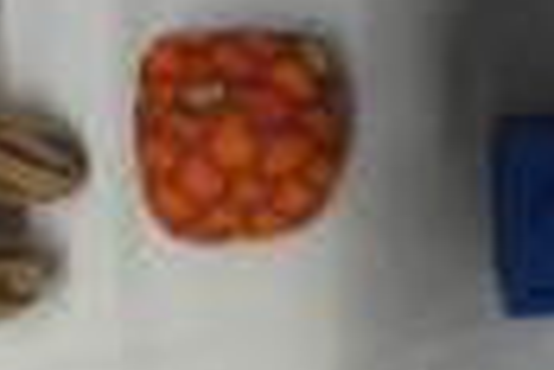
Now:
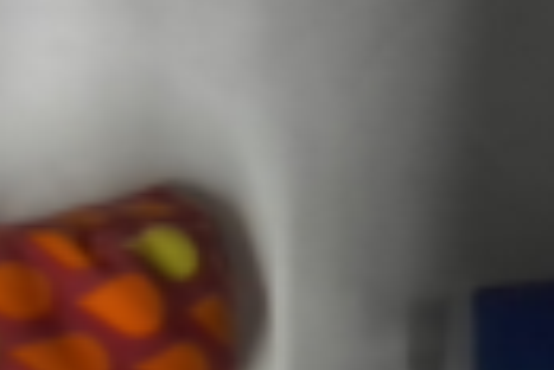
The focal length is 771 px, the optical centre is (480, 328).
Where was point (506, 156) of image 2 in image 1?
[514, 25]
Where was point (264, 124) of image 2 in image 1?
out of view
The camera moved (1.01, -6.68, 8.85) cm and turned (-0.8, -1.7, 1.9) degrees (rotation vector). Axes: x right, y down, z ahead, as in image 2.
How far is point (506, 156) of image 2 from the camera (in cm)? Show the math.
Match in image 1: (514, 25)
Lens distortion: small
Without the rotation = (514, 25) rotated by (0.8, 1.7, -1.9) degrees = (527, 11)
Parallax in y = 11 - 156 = -145 px
Pixels from centre = 11 - 328 = -317 px
Depth = (focal length · move down - pixels from centre · move ahead) / parallax = (771 · (-6.68) - (-317) · 8.85) / (-145) = (-5150.28 - (-2805.45)) / (-145) = -2344.83 / (-145) = 16.2 cm
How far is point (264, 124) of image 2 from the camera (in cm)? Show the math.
Match in image 1: out of view, so can't triangulate
Depth by eye ≈ 15.9 cm
